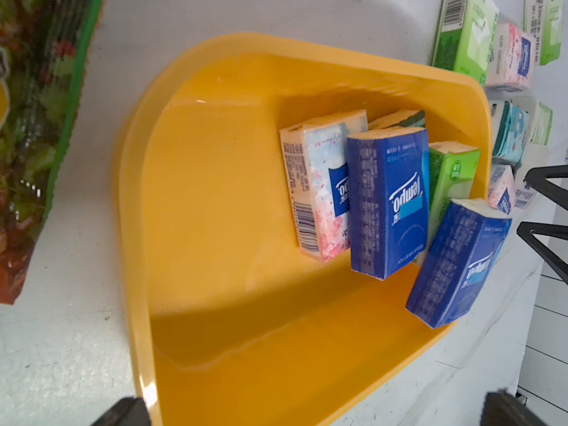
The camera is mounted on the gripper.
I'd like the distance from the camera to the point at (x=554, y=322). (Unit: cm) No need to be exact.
65 cm
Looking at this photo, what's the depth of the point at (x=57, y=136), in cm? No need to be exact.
12 cm
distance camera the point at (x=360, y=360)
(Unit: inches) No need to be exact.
8 in
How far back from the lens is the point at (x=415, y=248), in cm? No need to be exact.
21 cm
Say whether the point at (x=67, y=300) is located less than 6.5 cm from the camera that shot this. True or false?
False
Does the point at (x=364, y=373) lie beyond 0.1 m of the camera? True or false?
True
